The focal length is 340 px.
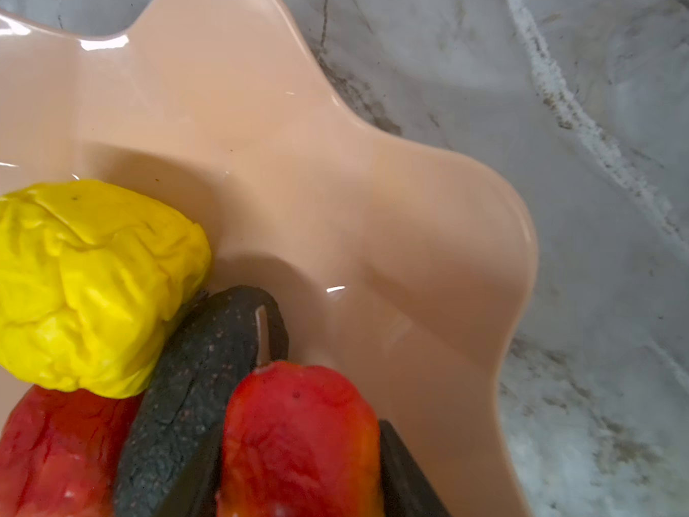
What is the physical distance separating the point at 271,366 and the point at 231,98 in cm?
8.1

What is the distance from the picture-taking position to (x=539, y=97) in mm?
159

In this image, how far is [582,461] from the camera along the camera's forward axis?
15.4cm

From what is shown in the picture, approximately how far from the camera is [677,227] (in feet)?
0.519

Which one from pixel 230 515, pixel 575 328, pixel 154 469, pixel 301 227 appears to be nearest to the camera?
pixel 230 515

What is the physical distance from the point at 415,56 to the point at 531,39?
0.164ft

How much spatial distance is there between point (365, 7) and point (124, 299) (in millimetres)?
157

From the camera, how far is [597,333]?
0.156 m

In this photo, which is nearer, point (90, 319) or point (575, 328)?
point (90, 319)

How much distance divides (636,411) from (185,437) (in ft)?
0.563

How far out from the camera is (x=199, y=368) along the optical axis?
0.101m

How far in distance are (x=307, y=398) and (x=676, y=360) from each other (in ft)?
0.523

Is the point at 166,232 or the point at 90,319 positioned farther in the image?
the point at 166,232

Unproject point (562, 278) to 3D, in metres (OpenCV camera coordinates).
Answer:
(0.089, 0.007, 0.156)

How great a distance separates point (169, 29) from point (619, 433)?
0.216 meters

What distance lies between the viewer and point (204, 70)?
4.05 inches

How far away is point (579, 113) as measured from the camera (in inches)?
6.26

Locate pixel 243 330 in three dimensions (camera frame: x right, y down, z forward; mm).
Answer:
(-33, 21, 107)

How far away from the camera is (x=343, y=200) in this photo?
119 mm

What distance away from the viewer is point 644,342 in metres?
0.156

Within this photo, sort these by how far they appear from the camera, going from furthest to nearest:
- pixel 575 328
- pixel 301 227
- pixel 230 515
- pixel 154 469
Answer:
pixel 575 328
pixel 301 227
pixel 154 469
pixel 230 515

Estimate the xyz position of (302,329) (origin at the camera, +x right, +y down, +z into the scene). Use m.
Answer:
(-0.019, 0.027, 0.142)

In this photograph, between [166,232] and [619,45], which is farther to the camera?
[619,45]
